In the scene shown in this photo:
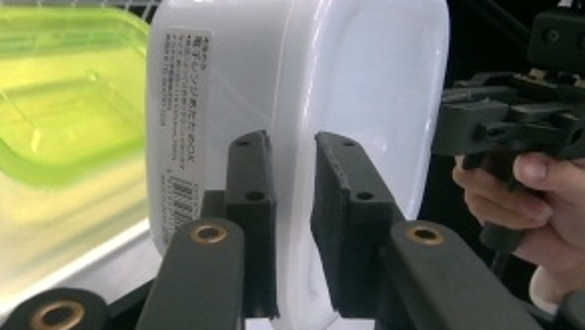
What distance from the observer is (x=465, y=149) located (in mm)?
200

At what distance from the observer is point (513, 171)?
22.5 centimetres

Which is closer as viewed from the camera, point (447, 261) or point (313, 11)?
point (447, 261)

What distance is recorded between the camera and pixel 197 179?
14.0 cm

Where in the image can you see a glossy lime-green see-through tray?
(27,81)

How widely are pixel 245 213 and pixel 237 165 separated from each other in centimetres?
1.6

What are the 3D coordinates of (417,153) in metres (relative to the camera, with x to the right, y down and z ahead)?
(0.055, -0.005, 0.197)

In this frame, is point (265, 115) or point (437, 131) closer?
point (265, 115)

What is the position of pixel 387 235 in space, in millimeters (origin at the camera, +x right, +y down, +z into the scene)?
(16, 12, 75)

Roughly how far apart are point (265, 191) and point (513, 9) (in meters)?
1.154

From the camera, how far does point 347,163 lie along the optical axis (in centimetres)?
9.2

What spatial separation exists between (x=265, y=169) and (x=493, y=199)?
20.7 centimetres

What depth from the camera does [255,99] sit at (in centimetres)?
11.2

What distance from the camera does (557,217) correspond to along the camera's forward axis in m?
0.253

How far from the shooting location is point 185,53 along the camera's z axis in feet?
0.411

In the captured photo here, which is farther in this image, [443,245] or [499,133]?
[499,133]

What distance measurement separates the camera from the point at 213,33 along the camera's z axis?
11.7 centimetres

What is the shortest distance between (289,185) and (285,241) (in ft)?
0.048
